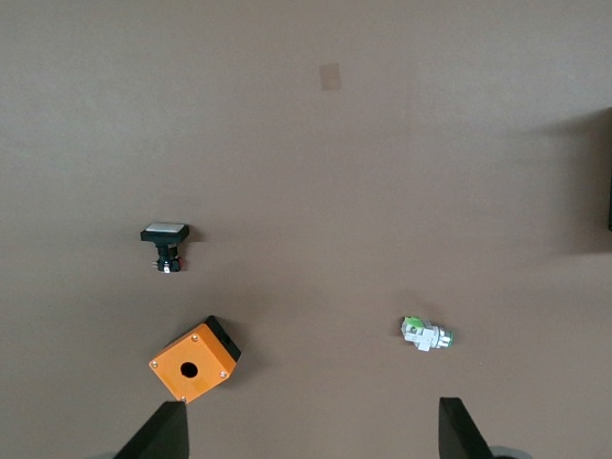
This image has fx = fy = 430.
Q1. Work out how far the gripper fingertips are from the white cap near (166, 228).
A1. Something like 43.5 cm.

